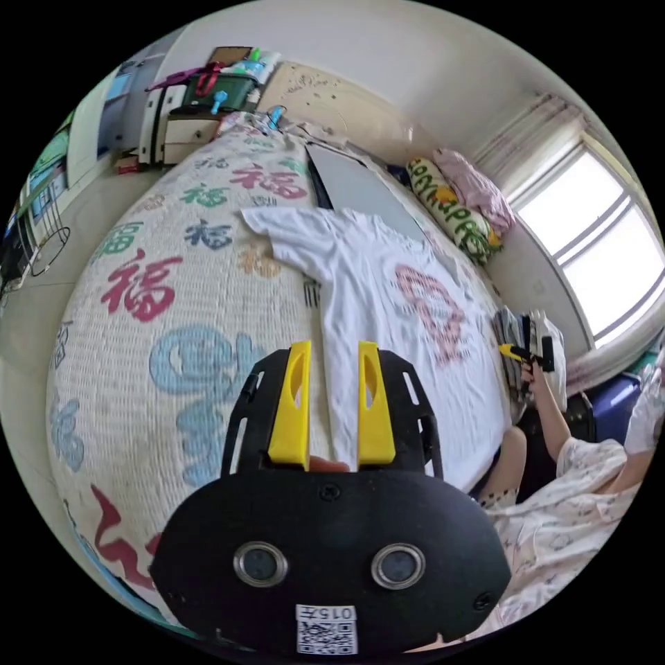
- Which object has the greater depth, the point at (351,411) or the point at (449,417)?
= point at (449,417)
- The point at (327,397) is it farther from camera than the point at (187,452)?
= yes
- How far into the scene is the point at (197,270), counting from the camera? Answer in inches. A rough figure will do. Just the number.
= 10
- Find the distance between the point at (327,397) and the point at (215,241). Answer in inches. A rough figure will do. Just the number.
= 14
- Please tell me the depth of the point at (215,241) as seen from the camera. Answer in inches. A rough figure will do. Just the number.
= 12
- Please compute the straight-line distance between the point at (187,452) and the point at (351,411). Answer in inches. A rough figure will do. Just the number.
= 9
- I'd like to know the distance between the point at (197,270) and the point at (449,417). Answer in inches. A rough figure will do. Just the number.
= 22
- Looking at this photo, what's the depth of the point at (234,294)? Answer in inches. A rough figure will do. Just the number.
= 11
